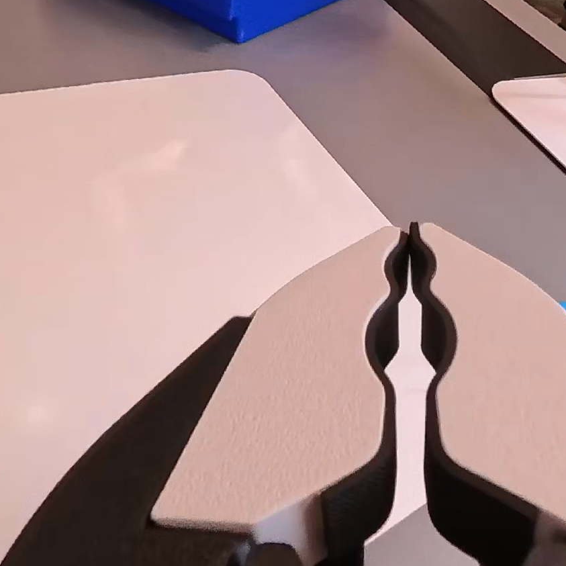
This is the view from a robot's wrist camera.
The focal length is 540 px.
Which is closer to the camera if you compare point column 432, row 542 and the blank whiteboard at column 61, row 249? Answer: point column 432, row 542
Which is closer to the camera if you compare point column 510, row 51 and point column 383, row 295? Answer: point column 383, row 295
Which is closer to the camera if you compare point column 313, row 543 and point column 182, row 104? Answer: point column 313, row 543
